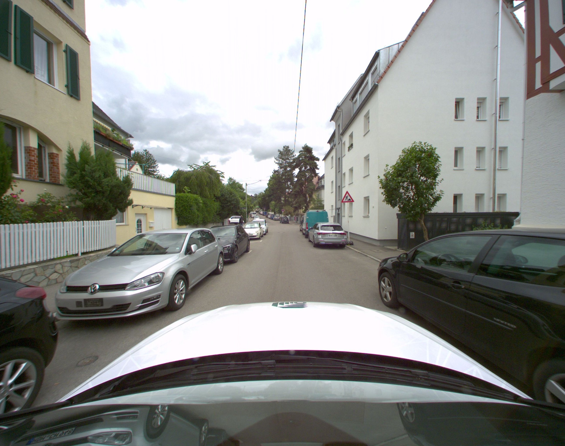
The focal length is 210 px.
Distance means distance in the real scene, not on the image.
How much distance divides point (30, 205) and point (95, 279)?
4268mm

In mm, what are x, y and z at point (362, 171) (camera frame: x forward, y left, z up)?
(14980, -5372, 3495)

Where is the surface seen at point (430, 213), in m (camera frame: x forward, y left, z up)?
(10.43, -7.12, 0.41)

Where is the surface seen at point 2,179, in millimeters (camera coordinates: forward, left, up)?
(4640, 6230, 918)

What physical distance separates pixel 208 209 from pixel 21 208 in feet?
44.6

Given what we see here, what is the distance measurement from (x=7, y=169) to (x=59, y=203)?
1.98 metres

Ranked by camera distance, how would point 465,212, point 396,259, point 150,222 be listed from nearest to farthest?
point 396,259 < point 465,212 < point 150,222

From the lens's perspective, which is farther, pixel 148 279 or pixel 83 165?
pixel 83 165

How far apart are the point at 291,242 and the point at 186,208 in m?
8.10

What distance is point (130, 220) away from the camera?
35.7 ft

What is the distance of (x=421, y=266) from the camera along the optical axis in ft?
9.78

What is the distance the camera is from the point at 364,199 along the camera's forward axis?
14.8 m

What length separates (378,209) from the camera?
12.4 meters

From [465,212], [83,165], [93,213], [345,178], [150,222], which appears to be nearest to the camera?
[83,165]

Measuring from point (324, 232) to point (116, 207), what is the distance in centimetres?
942

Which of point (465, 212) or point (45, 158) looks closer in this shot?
point (45, 158)

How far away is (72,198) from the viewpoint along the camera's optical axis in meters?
6.79

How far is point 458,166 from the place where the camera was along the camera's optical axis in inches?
498

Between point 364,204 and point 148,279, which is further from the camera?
point 364,204

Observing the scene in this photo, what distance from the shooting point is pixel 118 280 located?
3.19 meters

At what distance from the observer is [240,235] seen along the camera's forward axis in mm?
9299

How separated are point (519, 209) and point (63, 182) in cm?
1355

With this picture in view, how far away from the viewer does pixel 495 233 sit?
214 cm
